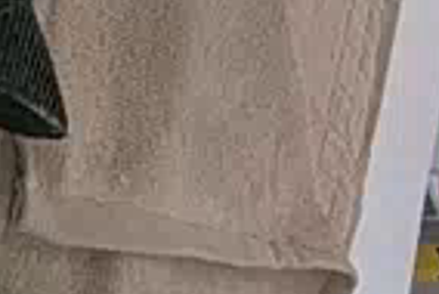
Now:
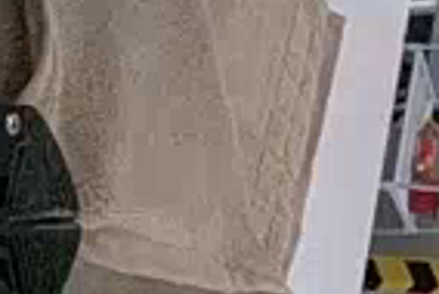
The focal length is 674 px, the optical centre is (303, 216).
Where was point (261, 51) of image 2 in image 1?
[325, 26]
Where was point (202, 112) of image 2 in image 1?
[277, 86]
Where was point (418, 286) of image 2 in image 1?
out of view
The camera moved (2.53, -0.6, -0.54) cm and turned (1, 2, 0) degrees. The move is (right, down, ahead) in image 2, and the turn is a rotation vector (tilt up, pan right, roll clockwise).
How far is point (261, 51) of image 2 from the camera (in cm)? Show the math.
Same point in image 1: (325, 26)
Lens distortion: small
Corrected for the turn = (325, 26) rotated by (-1, -2, 0) degrees = (301, 39)
Parallax in x = 301 - 261 = 40 px
Pixels from centre = 301 - 303 = -2 px
Depth = (focal length * move right - pixels from centre * move ahead) / parallax = (674 * 2.53 - (-2) * (-0.54)) / 40 = (1705.22 - 1.08) / 40 = 1704.14 / 40 = 42.6 cm
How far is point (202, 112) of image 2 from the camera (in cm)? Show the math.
Same point in image 1: (277, 86)
Lens distortion: small
Corrected for the turn = (277, 86) rotated by (-1, -2, 0) degrees = (254, 98)
Parallax in x = 254 - 202 = 52 px
Pixels from centre = 254 - 303 = -49 px
Depth = (focal length * move right - pixels from centre * move ahead) / parallax = (674 * 2.53 - (-49) * (-0.54)) / 52 = (1705.22 - 26.46) / 52 = 1678.76 / 52 = 32.3 cm
